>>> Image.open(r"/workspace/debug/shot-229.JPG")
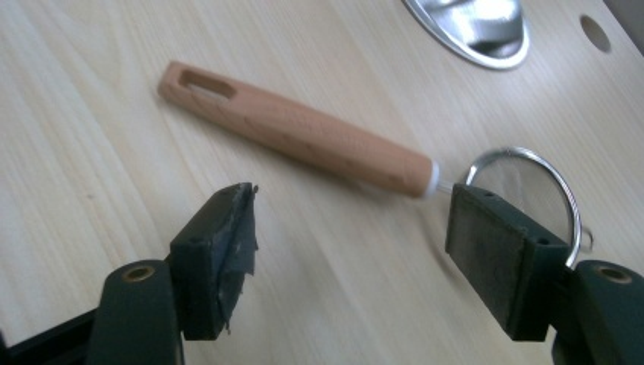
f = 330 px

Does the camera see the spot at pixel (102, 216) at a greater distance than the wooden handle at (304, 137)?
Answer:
no
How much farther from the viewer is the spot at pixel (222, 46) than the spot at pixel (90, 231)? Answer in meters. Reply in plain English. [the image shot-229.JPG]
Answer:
Depth-wise, the spot at pixel (222, 46) exceeds the spot at pixel (90, 231) by 0.046 m.
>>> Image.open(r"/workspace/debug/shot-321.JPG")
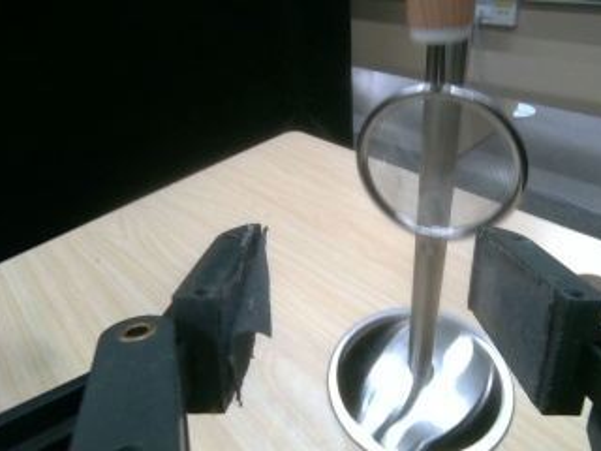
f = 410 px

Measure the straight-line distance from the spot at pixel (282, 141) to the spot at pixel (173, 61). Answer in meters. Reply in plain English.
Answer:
The spot at pixel (173, 61) lies at a distance from the spot at pixel (282, 141) of about 0.613 m.
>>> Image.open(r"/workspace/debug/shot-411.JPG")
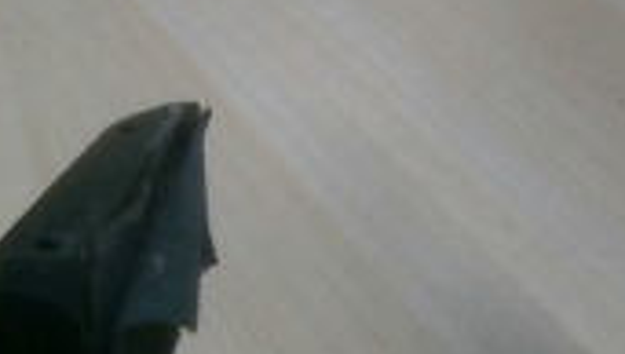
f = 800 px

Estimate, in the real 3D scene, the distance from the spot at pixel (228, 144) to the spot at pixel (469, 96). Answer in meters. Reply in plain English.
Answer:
Taking depth into account, the spot at pixel (228, 144) and the spot at pixel (469, 96) are 0.053 m apart.
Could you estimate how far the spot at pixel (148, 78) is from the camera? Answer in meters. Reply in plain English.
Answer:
The depth of the spot at pixel (148, 78) is 0.186 m.
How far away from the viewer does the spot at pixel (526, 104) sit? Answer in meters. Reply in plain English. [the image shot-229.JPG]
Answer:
The z-distance from the camera to the spot at pixel (526, 104) is 0.251 m.
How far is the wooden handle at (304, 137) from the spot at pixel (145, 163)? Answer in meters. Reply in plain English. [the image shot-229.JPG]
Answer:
The direct distance between the wooden handle at (304, 137) and the spot at pixel (145, 163) works out to 0.065 m.
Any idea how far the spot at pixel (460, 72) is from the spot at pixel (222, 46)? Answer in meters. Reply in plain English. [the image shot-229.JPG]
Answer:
Taking depth into account, the spot at pixel (460, 72) and the spot at pixel (222, 46) are 0.163 m apart.
